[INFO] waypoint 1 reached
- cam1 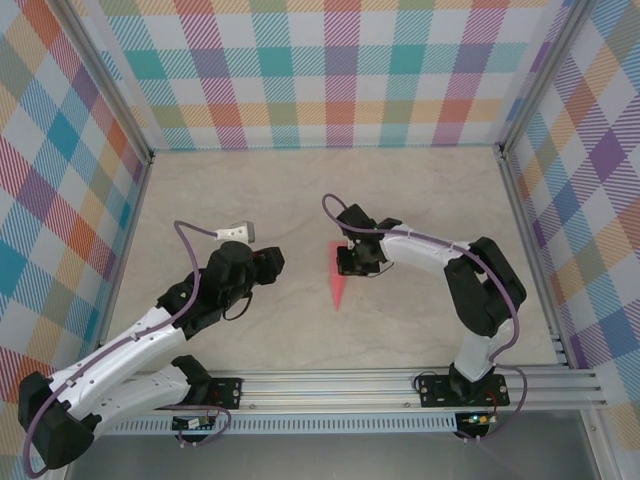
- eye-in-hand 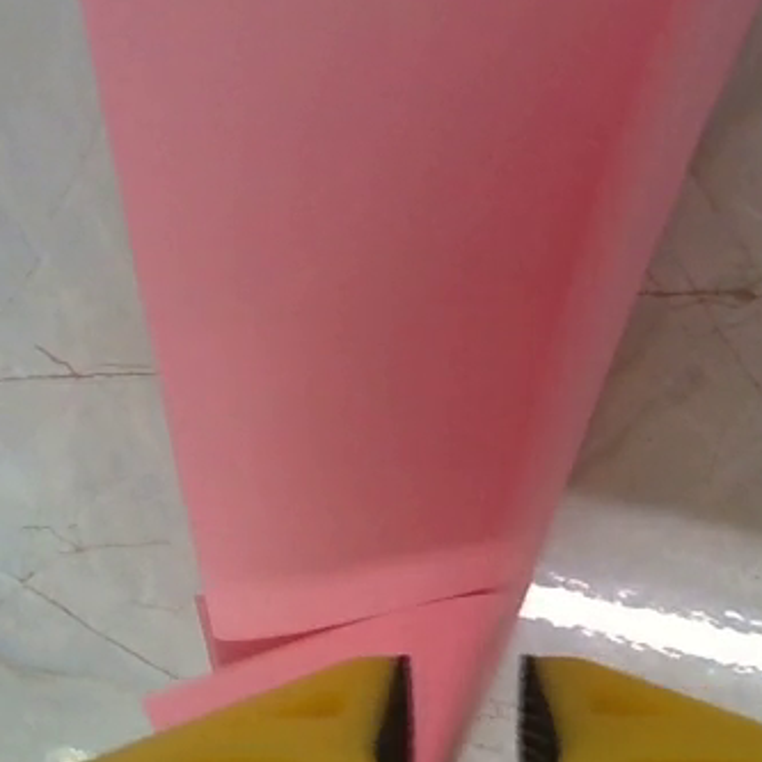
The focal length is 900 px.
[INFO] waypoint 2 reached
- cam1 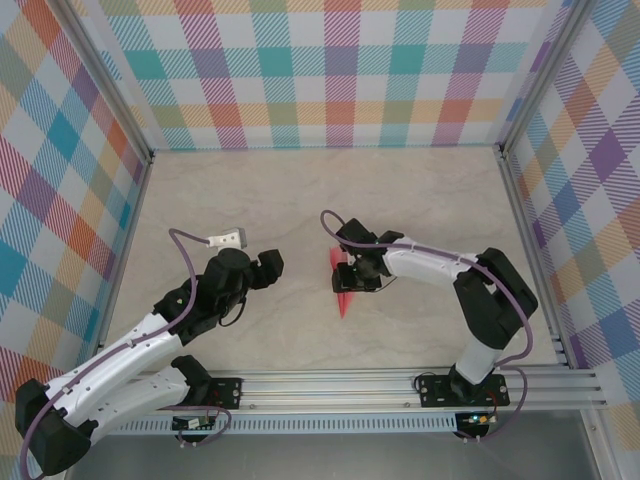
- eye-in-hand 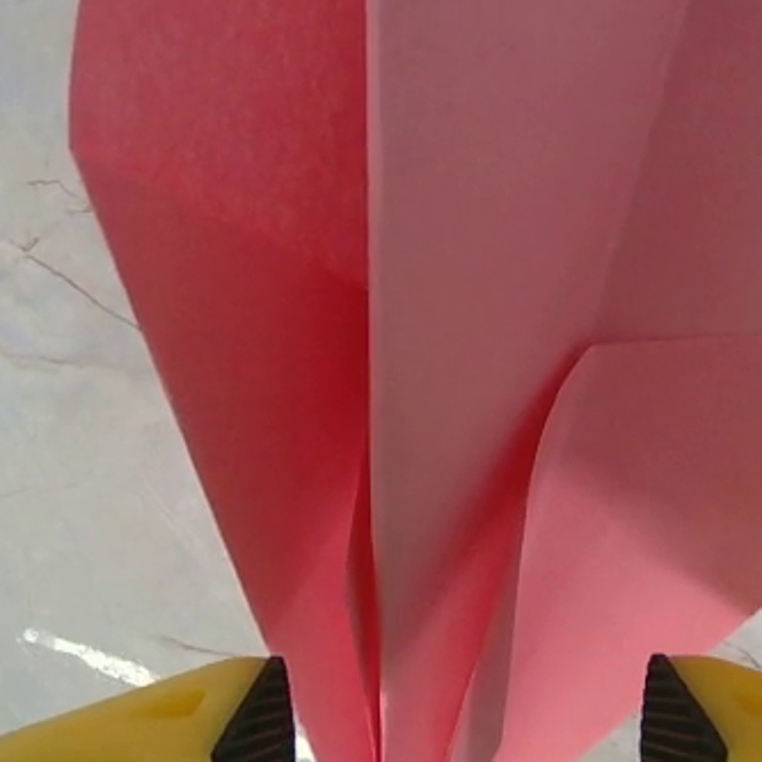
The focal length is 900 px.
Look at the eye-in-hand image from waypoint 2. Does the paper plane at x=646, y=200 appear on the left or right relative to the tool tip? Right.
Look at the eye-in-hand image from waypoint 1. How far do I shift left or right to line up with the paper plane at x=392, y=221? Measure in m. 0.009 m left.
